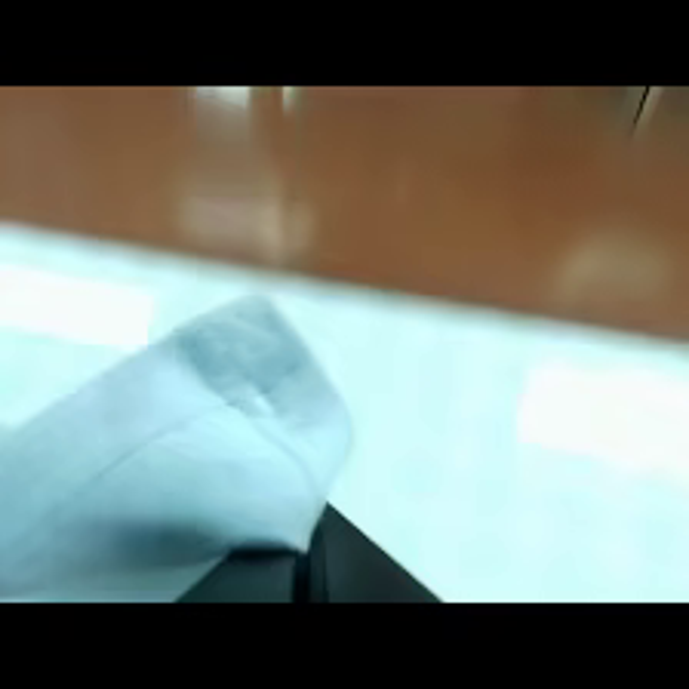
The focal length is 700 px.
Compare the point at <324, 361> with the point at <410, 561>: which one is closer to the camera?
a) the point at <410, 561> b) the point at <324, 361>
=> a
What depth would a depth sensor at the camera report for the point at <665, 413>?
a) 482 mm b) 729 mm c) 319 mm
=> b
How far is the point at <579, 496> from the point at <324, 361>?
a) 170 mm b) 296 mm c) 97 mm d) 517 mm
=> b
